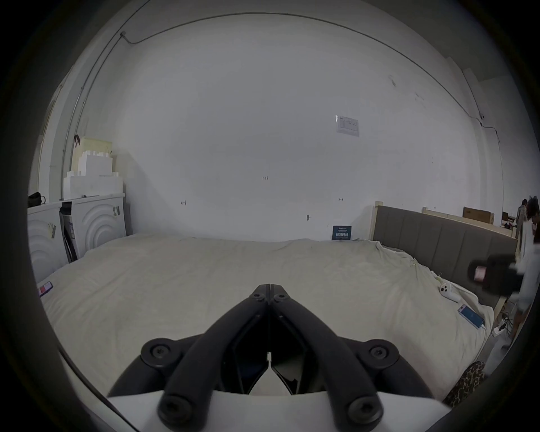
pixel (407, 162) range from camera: 1.154 meters
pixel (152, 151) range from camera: 1.053 meters
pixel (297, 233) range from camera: 1.216 meters
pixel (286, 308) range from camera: 0.078 meters
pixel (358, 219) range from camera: 1.225 meters
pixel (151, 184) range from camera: 1.100 meters
